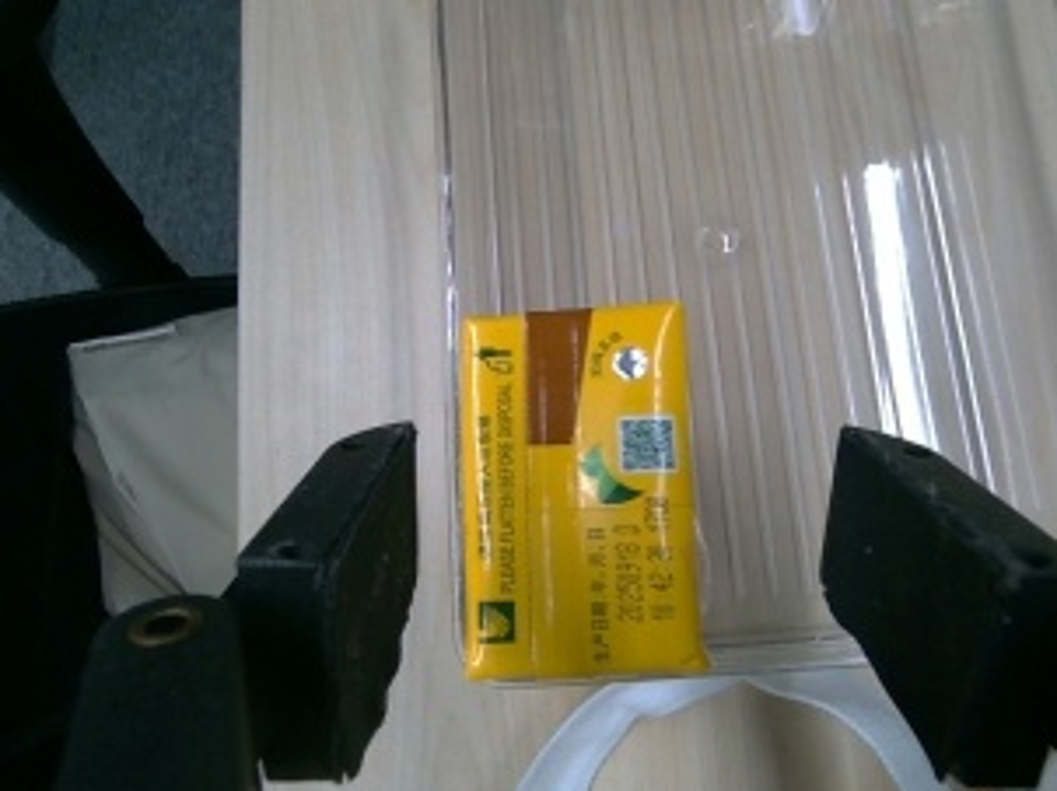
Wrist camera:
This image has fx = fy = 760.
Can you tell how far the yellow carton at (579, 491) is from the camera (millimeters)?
128
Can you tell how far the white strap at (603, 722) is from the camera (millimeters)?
217
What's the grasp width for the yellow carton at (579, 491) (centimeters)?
3.9
